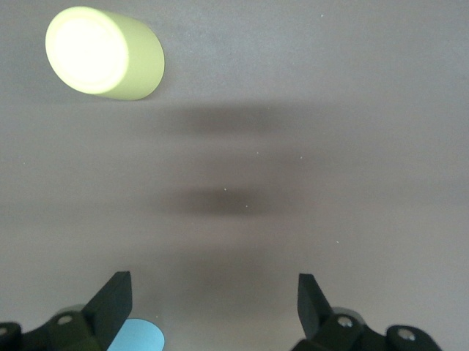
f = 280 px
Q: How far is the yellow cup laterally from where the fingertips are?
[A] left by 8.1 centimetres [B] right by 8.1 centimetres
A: [A]
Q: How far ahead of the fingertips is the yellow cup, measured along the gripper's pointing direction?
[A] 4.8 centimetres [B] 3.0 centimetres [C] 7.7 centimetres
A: [A]
